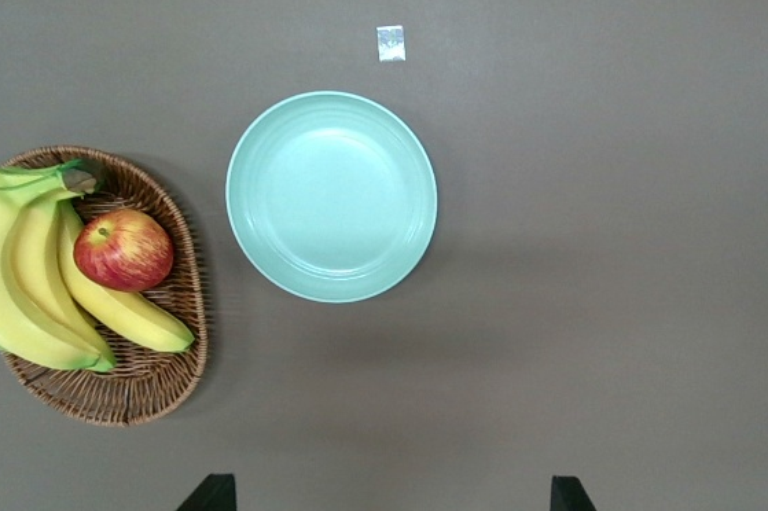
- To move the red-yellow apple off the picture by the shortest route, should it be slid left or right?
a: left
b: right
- a: left
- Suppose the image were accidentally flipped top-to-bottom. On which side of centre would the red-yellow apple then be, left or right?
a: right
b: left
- b: left
